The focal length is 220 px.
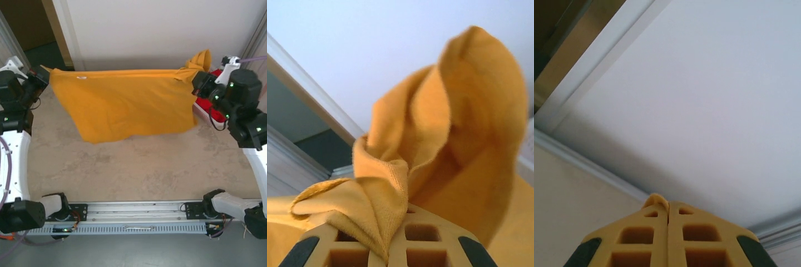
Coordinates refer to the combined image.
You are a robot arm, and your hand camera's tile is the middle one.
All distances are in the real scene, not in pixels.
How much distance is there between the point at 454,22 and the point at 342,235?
1.873ft

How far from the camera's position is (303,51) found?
64.7 cm

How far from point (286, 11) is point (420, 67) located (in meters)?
0.394

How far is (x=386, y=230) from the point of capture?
0.066 meters

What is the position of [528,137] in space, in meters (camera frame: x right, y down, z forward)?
(0.279, 0.008, 0.492)

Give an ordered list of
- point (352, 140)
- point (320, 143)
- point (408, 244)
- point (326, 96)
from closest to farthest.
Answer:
point (408, 244)
point (326, 96)
point (352, 140)
point (320, 143)

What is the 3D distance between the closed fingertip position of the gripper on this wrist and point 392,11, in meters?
0.546

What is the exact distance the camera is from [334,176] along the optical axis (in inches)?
39.21

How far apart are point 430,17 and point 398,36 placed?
92 mm

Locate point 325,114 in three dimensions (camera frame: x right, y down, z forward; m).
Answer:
(-0.298, -0.074, 0.848)

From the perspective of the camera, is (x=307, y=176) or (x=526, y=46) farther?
(x=307, y=176)

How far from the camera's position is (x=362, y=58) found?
0.638 m

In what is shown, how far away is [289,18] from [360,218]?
675 millimetres

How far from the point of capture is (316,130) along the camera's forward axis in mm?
3298

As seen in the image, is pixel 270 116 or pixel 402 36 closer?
pixel 402 36

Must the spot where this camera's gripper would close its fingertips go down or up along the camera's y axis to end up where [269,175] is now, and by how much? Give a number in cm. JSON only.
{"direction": "down", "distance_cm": 13.3}

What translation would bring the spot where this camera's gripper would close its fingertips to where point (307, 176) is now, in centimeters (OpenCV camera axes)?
(-41.3, 16.1, 86.9)

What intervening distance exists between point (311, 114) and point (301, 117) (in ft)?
0.613

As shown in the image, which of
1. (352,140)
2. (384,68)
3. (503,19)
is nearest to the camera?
(503,19)

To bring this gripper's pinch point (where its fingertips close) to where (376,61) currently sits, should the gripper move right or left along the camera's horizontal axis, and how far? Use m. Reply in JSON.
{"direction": "left", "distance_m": 0.065}

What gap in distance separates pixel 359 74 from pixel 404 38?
0.188m

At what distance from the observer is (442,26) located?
542mm

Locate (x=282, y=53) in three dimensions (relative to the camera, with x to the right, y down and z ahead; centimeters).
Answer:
(-37.2, -25.1, 66.2)

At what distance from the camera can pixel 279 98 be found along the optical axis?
286.9 centimetres

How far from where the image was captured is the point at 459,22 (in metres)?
0.529

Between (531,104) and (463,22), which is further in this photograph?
(531,104)

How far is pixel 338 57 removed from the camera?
0.649m
